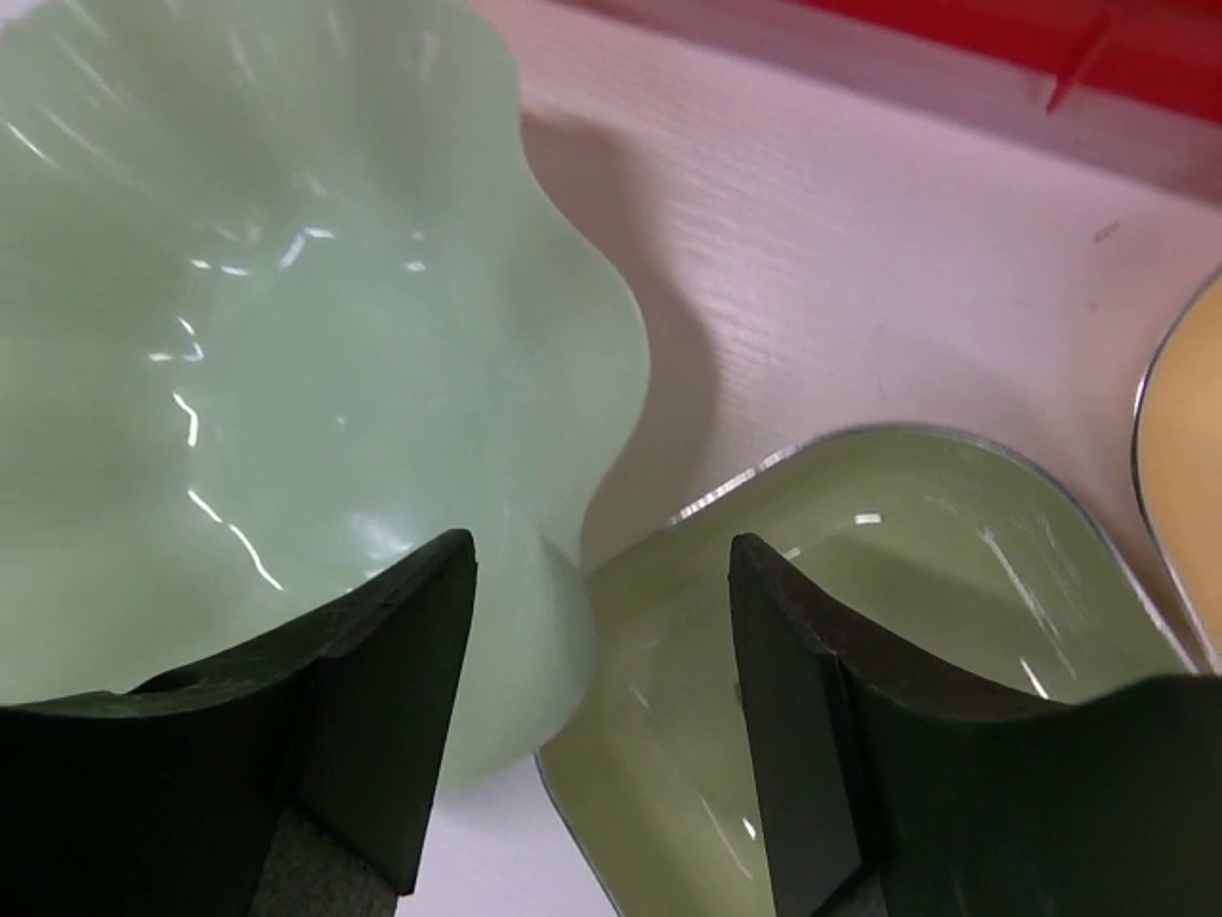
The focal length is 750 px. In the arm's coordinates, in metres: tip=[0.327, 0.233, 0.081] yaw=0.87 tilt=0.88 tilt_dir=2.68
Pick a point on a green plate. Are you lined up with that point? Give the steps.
Green plate: pixel (930, 530)
Where the gripper would land if lowered vertically: (654, 523)
Gap right in the image: about 0.069 m
Gap up in the image: about -0.002 m
Image right, in the arm's axes = (cos(yaw), sin(yaw)) = (cos(0.87), sin(0.87)) = (0.645, 0.764)
Image up, in the arm's axes = (-sin(yaw), cos(yaw)) = (-0.764, 0.645)
Move = gap right * image right + gap up * image up = 0.069 * (0.645, 0.764) + (-0.002) * (-0.764, 0.645) = (0.046, 0.051) m
New position = tip + move = (0.327, 0.233) + (0.046, 0.051) = (0.373, 0.284) m
Length of the move = sqrt(0.046^2 + 0.051^2) = 0.069 m
Lined up (within 0.02 m)? 0.069 >= 0.02, so no
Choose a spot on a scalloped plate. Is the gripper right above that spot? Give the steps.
Scalloped plate: pixel (312, 335)
Where the gripper would land if lowered vertically: (654, 523)
Gap right in the image: about -0.117 m
Gap up in the image: about 0.054 m
Image right, in the arm's axes = (cos(yaw), sin(yaw)) = (cos(0.87), sin(0.87)) = (0.645, 0.764)
Image up, in the arm's axes = (-sin(yaw), cos(yaw)) = (-0.764, 0.645)
Move = gap right * image right + gap up * image up = -0.117 * (0.645, 0.764) + 0.054 * (-0.764, 0.645) = (-0.117, -0.055) m
New position = tip + move = (0.327, 0.233) + (-0.117, -0.055) = (0.210, 0.178) m
Length of the move = sqrt((-0.117)^2 + (-0.055)^2) = 0.129 m
Lined up (within 0.02 m)? 0.129 >= 0.02, so no
